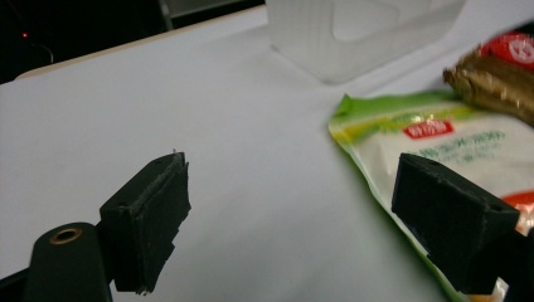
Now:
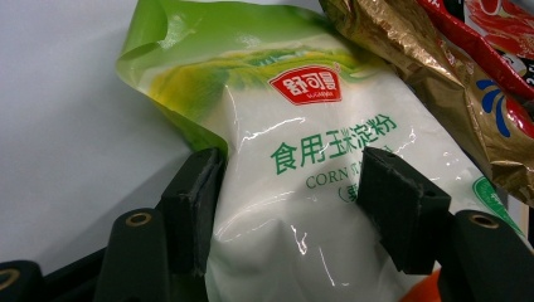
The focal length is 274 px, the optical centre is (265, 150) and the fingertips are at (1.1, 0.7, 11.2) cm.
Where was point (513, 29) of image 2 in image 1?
out of view
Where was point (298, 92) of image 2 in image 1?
[416, 133]
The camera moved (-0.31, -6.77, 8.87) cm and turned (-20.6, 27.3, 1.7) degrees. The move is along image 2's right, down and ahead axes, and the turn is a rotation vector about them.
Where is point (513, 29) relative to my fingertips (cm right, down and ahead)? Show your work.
Same point in image 1: out of view, so can't triangulate
Depth: about 22.5 cm
Right of the camera = (x - centre x) * depth / focal length = (513 - 265) * 22.5 / 274 = 20.4 cm
Down from the camera = (y - centre y) * depth / focal length = (29 - 150) * 22.5 / 274 = -9.9 cm
From the fingertips = (right, down, depth) - fingertips = (20.4, -9.9, 22.5) - (1.1, 0.7, 11.2) = (19.3, -10.6, 11.3) cm
Between the fingers? no
